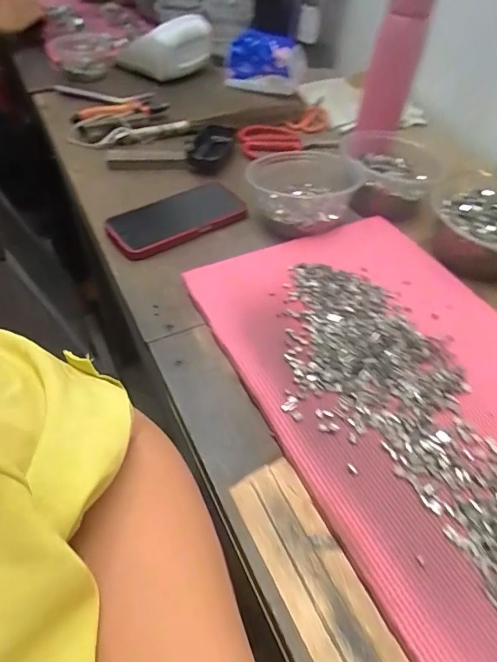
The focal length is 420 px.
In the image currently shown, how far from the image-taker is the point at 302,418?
33.7 cm

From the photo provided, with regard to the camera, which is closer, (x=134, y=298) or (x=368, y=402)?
(x=368, y=402)

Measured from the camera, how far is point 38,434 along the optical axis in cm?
17.9

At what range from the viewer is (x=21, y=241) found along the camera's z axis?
868 millimetres

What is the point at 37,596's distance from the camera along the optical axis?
14.3cm

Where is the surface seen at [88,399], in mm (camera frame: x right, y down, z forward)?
(-78, 33, 206)

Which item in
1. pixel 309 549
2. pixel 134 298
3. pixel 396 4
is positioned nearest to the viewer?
pixel 309 549

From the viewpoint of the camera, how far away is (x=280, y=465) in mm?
328

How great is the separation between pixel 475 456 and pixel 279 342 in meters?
0.180

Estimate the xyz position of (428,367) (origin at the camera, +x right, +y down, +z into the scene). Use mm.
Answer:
(159, 32, 374)

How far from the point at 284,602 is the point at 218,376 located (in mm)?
179

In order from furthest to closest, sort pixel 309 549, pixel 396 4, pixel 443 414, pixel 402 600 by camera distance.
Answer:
pixel 396 4 → pixel 443 414 → pixel 309 549 → pixel 402 600

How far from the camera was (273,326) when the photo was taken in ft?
1.315

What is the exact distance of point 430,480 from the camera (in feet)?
1.014

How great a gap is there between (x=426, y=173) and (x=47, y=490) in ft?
1.965

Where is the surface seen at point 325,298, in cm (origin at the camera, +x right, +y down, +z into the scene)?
(7.6, -3.2, 41.8)

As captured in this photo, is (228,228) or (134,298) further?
(228,228)

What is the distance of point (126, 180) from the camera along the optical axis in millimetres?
601

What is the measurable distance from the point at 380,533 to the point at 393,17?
1.832 feet

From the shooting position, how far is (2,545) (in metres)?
0.139

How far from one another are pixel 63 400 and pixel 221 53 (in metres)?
0.883

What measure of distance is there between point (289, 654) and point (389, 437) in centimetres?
16.0

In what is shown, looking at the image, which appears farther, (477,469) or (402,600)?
(477,469)
